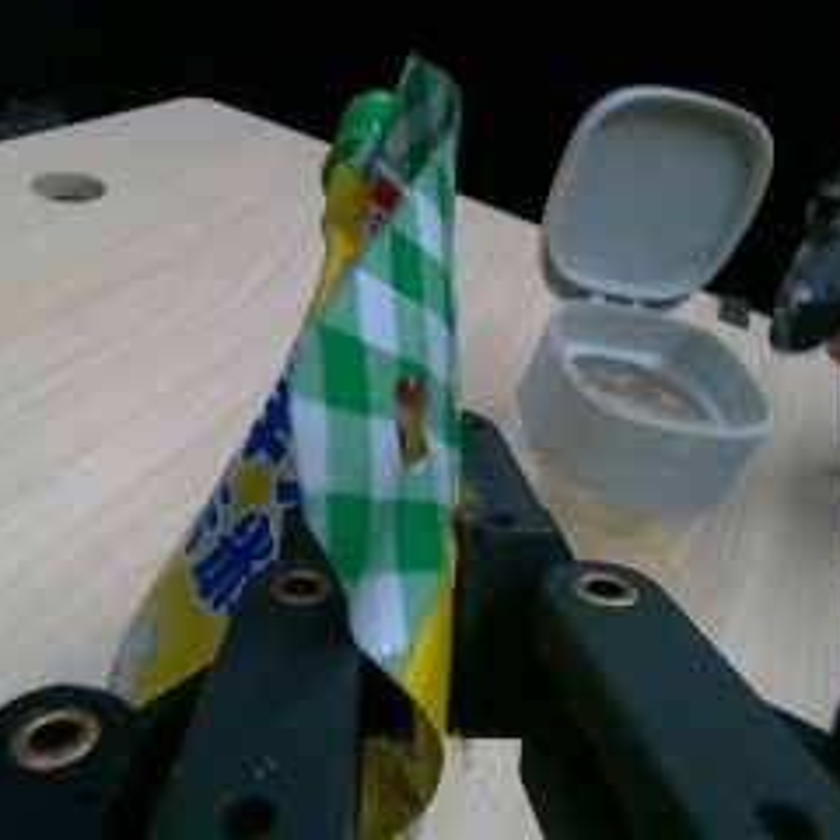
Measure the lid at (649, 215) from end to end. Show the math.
True span ≈ 7.7 cm
Endpoints: (621, 300), (691, 91)
Apparent span = √((691 − 621)² + (300 − 91)²) = 220 px
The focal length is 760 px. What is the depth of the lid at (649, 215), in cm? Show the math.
Distance = focal length × true span ÷ apparent span = 760 × 7.7 ÷ 220 = 26.6 cm
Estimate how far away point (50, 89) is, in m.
2.533
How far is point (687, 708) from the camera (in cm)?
5.6
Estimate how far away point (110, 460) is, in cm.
32.5
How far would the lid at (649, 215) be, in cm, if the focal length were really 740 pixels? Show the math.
Distance = focal length × true span ÷ apparent span = 740 × 7.7 ÷ 220 = 25.9 cm
